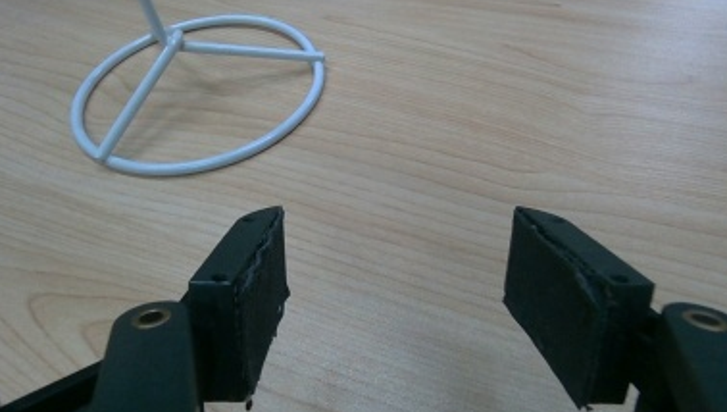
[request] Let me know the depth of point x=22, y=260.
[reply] 16.6 cm
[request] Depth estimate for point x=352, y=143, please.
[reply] 19.7 cm
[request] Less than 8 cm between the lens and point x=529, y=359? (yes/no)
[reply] no
